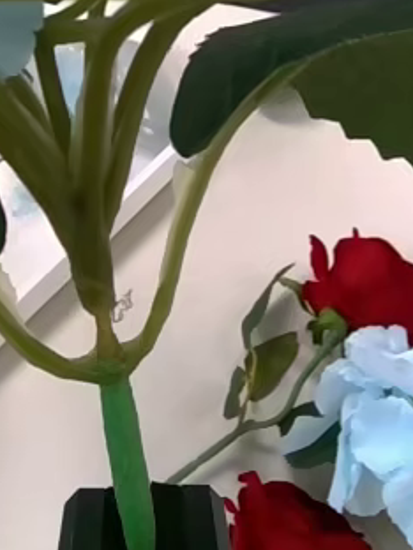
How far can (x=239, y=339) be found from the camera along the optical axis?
50.6 centimetres

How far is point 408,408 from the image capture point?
32.0cm

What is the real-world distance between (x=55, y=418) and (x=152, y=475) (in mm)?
95

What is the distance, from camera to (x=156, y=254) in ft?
1.92

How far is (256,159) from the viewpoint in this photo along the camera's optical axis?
608mm

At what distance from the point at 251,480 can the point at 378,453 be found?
0.09 m

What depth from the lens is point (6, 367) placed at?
570mm

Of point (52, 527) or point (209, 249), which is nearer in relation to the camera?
point (52, 527)

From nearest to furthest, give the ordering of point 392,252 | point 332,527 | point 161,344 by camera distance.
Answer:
point 332,527 → point 392,252 → point 161,344

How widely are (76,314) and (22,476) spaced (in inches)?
5.21

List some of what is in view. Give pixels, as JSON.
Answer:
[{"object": "stem", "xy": [127, 460]}]

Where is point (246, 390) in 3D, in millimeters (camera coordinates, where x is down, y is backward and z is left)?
(72, -468, -24)

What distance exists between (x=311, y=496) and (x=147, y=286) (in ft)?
0.74

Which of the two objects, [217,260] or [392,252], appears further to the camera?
[217,260]

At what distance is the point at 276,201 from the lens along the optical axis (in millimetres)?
570

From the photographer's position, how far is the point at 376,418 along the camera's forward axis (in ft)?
1.06

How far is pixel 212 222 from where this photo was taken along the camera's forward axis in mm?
582

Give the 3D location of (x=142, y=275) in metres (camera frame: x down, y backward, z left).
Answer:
(0.000, -0.577, 0.053)
